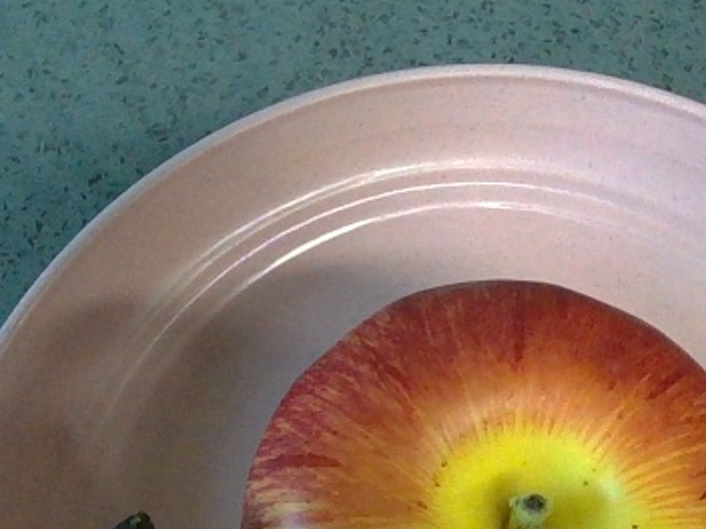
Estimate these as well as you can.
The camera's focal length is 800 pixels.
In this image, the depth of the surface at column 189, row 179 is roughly 17 cm.
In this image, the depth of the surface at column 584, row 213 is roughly 18 cm.
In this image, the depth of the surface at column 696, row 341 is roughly 16 cm.
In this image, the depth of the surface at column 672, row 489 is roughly 9 cm.
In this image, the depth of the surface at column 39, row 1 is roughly 23 cm.
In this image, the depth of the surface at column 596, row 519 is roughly 9 cm.
